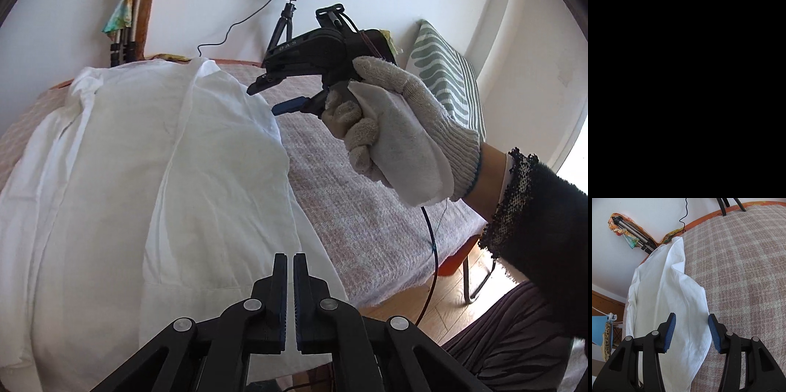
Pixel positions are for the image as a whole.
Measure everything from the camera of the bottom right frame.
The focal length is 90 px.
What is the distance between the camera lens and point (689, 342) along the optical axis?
12.5 centimetres

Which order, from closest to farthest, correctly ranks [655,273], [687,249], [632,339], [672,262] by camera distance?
1. [632,339]
2. [672,262]
3. [687,249]
4. [655,273]

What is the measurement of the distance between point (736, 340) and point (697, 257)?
0.581 ft

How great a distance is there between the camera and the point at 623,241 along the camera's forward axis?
364 mm

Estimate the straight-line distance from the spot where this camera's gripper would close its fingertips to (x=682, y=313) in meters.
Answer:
0.023

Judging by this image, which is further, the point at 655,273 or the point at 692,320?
the point at 655,273

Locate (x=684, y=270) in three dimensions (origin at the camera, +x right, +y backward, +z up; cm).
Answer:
(-1.0, -20.2, 5.6)

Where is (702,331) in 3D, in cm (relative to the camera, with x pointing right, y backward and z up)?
(1.8, -12.0, -5.0)

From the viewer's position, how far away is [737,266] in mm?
127

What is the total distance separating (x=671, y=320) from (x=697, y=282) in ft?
0.298

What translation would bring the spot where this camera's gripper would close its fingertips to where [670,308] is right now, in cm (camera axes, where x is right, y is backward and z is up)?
(-3.7, -3.5, 0.8)

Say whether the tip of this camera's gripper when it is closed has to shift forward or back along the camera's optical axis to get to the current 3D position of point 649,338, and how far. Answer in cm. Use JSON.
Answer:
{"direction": "back", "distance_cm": 6.0}

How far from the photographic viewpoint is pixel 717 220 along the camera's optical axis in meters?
0.198

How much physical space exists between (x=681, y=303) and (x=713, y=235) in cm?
17.8

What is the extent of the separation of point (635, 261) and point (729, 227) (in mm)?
622

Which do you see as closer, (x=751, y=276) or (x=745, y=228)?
(x=751, y=276)

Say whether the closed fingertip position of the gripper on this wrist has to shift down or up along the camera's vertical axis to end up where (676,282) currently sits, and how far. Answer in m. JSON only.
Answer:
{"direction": "up", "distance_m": 0.054}

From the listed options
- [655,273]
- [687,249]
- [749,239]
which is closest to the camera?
[749,239]

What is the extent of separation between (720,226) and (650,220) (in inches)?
12.32

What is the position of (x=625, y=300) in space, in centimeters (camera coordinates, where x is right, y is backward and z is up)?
(-118.5, -142.0, -12.0)

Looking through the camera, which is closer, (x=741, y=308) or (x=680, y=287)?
(x=741, y=308)

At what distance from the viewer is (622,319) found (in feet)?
3.934

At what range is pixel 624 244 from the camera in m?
0.384

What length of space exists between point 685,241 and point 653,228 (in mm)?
227

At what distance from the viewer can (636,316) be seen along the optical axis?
0.273 m

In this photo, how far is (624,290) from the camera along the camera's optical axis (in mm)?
1068

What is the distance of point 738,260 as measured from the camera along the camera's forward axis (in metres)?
0.129
